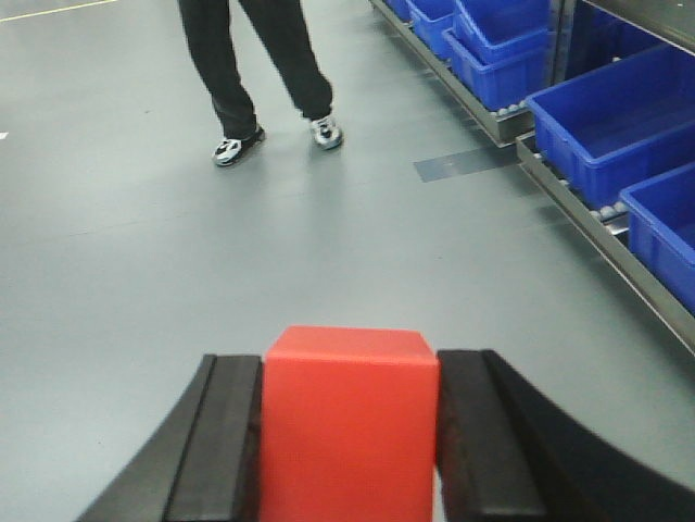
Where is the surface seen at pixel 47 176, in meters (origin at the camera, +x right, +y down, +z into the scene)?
(-1.178, -0.264, 2.171)

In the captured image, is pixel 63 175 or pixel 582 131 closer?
pixel 582 131

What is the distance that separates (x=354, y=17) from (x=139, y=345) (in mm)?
2470

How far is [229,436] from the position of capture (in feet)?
0.30

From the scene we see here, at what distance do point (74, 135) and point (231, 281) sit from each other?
1349 millimetres

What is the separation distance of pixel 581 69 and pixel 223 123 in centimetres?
125.0

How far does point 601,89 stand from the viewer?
1439 millimetres

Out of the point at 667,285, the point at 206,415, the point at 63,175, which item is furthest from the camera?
the point at 63,175

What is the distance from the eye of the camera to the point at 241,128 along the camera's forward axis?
6.793ft

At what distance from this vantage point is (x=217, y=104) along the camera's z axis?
2.00m

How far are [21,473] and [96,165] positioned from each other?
1318mm

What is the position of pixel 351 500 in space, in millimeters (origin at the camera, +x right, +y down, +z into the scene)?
(1, 49, 104)

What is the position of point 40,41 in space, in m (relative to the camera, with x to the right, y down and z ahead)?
(-1.958, -1.302, 3.530)

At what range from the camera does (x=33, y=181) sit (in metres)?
2.15

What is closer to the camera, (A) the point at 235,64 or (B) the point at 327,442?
(B) the point at 327,442

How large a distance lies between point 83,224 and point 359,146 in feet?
3.38

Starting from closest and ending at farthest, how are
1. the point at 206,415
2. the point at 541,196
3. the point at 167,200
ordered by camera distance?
the point at 206,415 < the point at 541,196 < the point at 167,200

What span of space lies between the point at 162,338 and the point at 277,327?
309mm

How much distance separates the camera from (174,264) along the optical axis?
1.67 metres

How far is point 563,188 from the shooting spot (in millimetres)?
1355

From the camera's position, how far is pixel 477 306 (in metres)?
1.40

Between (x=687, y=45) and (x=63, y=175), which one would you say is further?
(x=63, y=175)

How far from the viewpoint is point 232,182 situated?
199.0 centimetres
